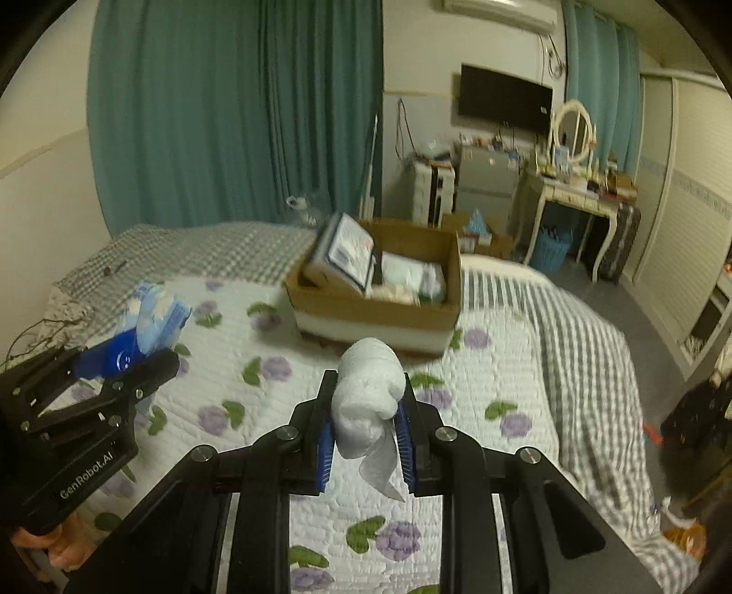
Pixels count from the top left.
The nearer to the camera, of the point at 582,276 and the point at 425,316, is the point at 425,316.
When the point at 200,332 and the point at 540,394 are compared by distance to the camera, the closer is the point at 540,394.
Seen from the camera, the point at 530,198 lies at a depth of 175 cm.
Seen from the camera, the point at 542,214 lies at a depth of 174 cm.
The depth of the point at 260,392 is 35 cm.
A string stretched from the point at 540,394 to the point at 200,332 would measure 53 cm.
